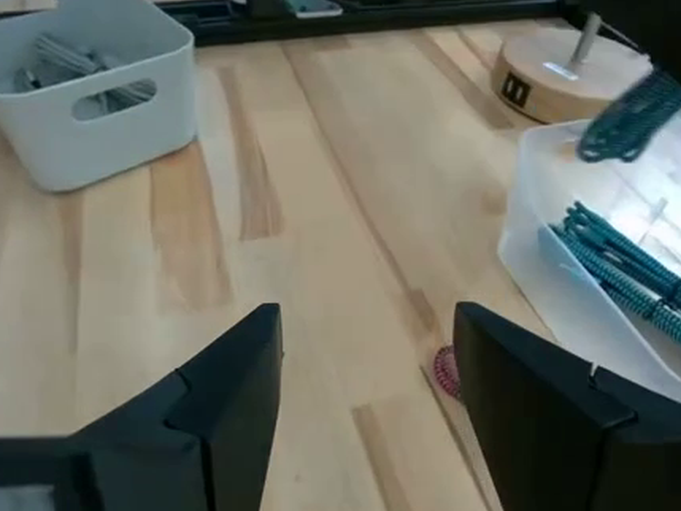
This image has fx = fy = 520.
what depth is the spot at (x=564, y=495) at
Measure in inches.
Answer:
Its depth is about 2.9 inches.
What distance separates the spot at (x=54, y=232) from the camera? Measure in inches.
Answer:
Close to 13.1 inches.
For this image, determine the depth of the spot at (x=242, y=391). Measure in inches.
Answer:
Looks like 2.8 inches.
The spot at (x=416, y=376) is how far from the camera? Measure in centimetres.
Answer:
The spot at (x=416, y=376) sits about 27.7 centimetres away.
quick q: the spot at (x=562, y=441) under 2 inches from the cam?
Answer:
nope
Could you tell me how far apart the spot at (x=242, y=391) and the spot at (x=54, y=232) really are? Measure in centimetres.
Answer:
About 31.5 centimetres.
